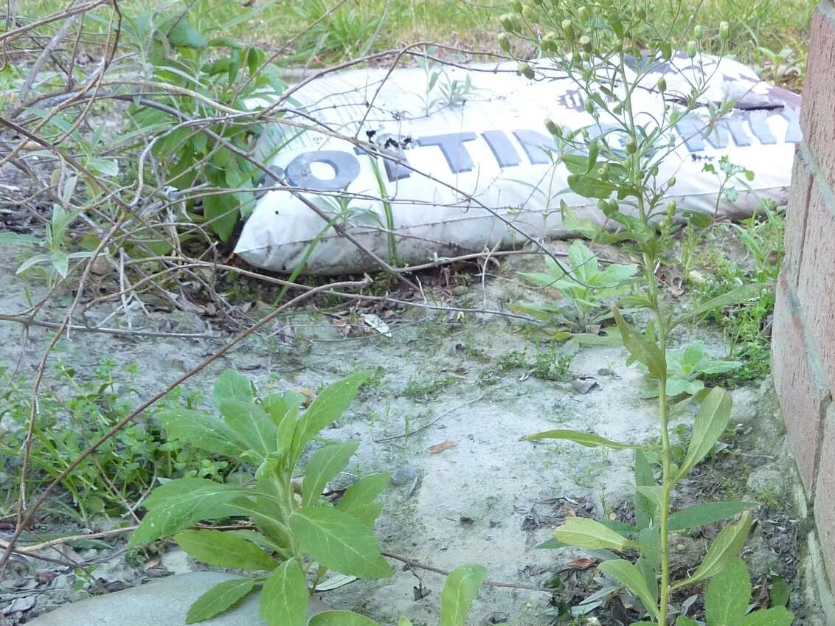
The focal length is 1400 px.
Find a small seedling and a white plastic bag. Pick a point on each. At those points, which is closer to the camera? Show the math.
Small seedling: at (269, 503), depth ~ 65.7 cm
White plastic bag: at (485, 161), depth ~ 110.3 cm
Depths: 65.7 < 110.3
Closer: small seedling
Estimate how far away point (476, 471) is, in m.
0.803
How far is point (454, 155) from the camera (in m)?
1.097
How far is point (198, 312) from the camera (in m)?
0.980
